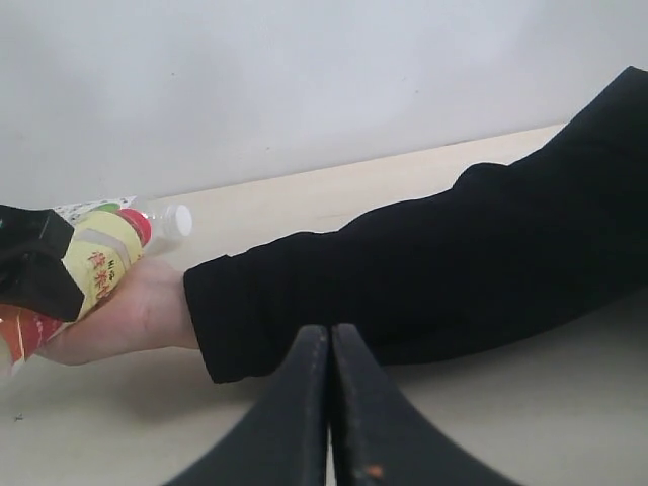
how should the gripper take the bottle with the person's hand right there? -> Close slowly and gently around the bottle's body, keeping clear of the person's fingers.
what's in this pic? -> A person's arm in a black sleeve reaches across a pale tabletop, with the hand at a bottle with a yellow and red label, and black gripper parts show at the left and bottom edges.
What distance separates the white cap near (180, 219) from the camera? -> 56.2cm
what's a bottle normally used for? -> It's used to hold and pour liquids.
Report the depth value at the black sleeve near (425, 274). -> 29.6cm
